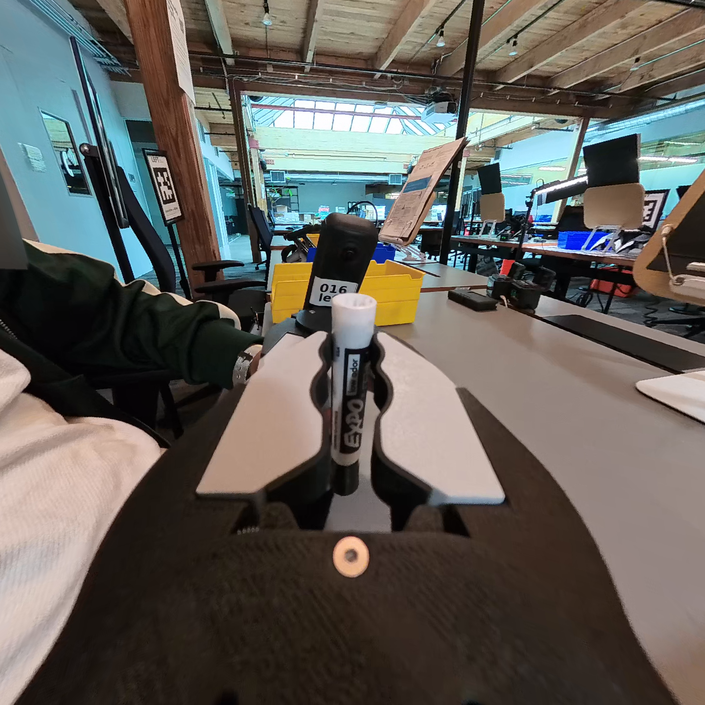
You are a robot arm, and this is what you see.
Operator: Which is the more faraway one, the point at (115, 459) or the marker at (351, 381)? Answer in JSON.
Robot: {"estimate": "point at (115, 459)"}
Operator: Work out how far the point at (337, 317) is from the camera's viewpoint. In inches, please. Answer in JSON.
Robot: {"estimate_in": 4.8}
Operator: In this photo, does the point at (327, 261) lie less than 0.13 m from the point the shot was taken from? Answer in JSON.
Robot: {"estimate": false}
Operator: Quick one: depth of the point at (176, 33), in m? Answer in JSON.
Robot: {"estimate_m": 1.405}
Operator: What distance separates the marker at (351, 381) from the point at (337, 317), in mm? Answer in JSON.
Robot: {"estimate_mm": 31}
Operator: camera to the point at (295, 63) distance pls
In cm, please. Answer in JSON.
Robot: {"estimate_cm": 451.0}
